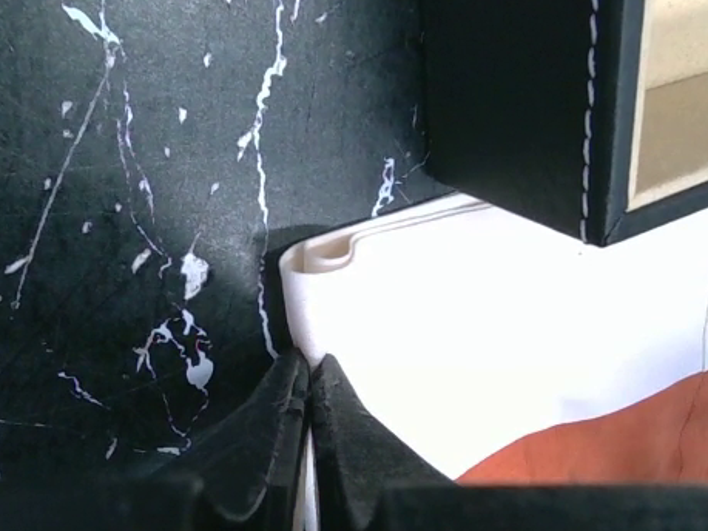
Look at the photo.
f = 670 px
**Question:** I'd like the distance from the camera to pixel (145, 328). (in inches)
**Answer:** 5.1 inches

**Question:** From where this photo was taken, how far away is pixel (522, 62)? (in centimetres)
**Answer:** 11.4 centimetres

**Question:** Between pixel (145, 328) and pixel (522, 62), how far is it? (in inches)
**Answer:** 3.3 inches

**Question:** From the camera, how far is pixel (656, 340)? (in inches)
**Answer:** 8.4 inches

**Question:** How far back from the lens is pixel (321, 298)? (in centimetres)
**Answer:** 14.2 centimetres

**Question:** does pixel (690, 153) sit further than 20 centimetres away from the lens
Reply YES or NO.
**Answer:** NO

